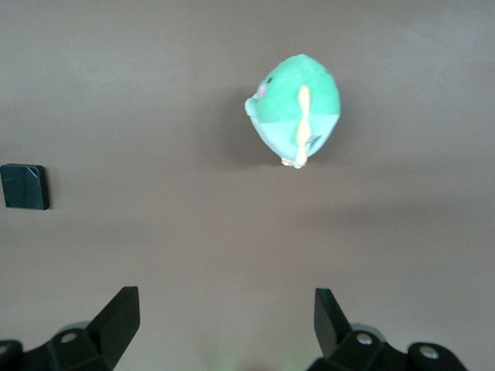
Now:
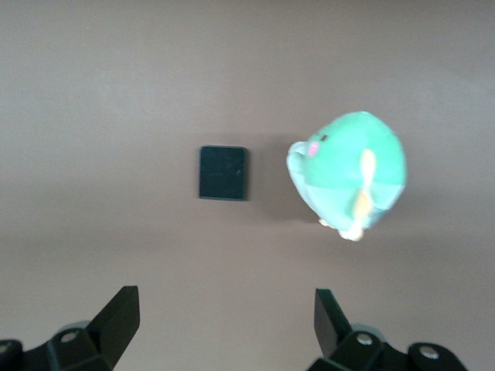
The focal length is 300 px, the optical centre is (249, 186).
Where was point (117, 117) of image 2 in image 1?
[90, 82]
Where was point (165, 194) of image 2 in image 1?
[143, 150]
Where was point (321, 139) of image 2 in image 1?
[267, 82]
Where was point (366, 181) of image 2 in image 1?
[304, 112]
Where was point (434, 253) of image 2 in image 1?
[383, 183]
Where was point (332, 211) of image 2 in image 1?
[281, 142]
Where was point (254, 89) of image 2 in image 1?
[213, 46]
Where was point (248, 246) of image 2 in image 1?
[222, 191]
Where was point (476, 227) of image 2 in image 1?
[417, 157]
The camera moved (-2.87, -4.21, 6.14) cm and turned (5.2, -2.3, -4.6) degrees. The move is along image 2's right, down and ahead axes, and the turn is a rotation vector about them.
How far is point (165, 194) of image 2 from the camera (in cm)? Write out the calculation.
In image 1: (143, 150)
Lens distortion: small
Corrected for the turn = (143, 150) rotated by (-5.2, 2.3, 4.6) degrees = (159, 170)
Disparity in y = 170 - 194 = -24 px
Pixels from centre = 170 - 186 = -16 px
Depth = (focal length * move down - pixels from centre * move ahead) / disparity = (300 * (-4.21) - (-16) * 6.14) / (-24) = (-1263 - (-98.24)) / (-24) = -1164.76 / (-24) = 48.5 cm
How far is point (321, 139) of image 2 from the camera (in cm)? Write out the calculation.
In image 1: (267, 82)
Lens distortion: small
Corrected for the turn = (267, 82) rotated by (-5.2, 2.3, 4.6) degrees = (286, 113)
Disparity in x = 286 - 321 = -35 px
Pixels from centre = 286 - 249 = 37 px
Depth = (focal length * move right - pixels from centre * move ahead) / disparity = (300 * (-2.87) - 37 * 6.14) / (-35) = (-861 - 227.18) / (-35) = -1088.18 / (-35) = 31.1 cm
